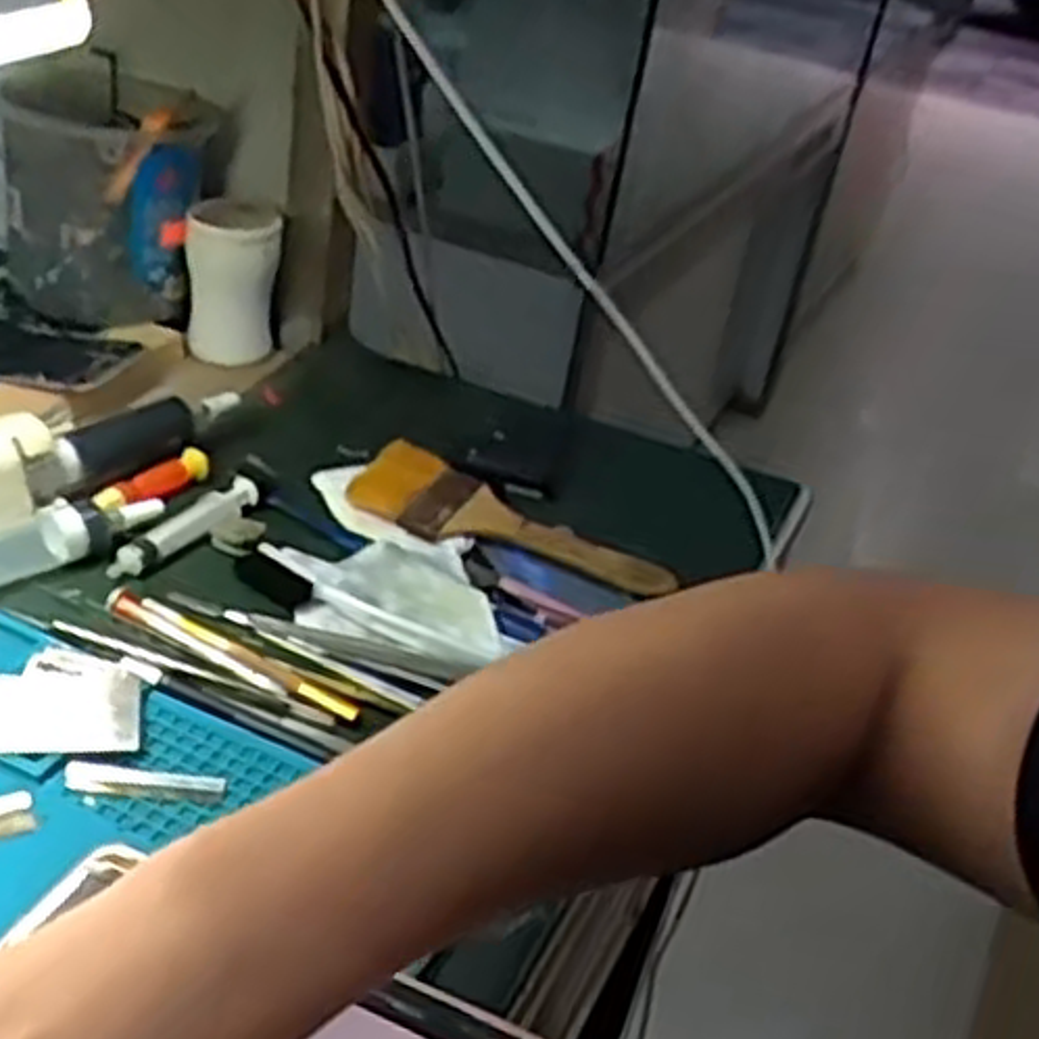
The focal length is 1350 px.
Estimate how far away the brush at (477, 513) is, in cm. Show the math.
Edge pixels: (364, 466), (659, 596)
Physical size parallel to the image plane ≈ 15.8 cm
Size in the image = √((659 - 364)² + (596 - 466)²) = 322 px
Depth = focal length · physical size / size in the image = 1350 · 15.8 / 322 = 66.2 cm
